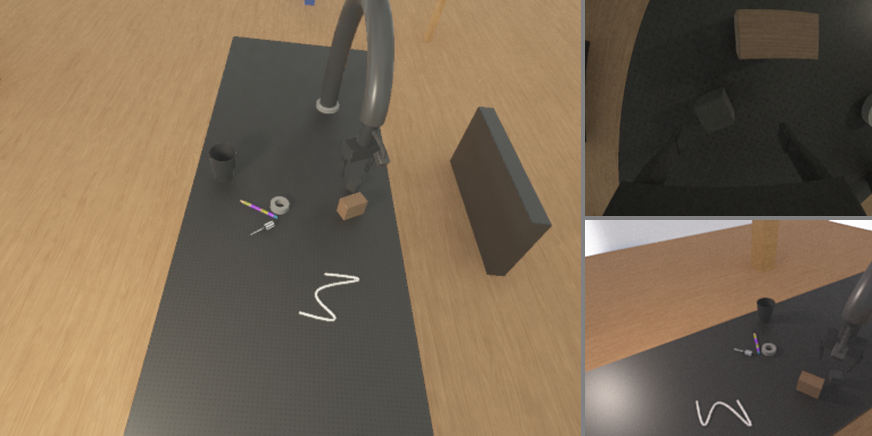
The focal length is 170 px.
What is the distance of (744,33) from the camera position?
13.4cm

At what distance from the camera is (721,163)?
26.5 cm

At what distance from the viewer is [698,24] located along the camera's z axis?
0.593 feet

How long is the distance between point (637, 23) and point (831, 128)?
3.453 ft

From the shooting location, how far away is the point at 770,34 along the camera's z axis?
0.439 feet

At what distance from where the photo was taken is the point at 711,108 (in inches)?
7.34

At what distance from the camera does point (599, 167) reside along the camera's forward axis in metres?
1.31

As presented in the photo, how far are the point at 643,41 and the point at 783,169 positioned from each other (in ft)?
0.95

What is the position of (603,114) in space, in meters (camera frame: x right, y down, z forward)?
(-0.946, 0.026, 1.068)

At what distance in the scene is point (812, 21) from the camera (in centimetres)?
12.7

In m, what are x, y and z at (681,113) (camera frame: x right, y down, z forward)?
(-0.064, 0.007, 0.228)

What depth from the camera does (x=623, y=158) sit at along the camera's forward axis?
26.2 centimetres

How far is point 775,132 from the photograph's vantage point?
242 millimetres

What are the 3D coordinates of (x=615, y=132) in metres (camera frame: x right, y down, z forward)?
(-0.876, 0.165, 1.132)
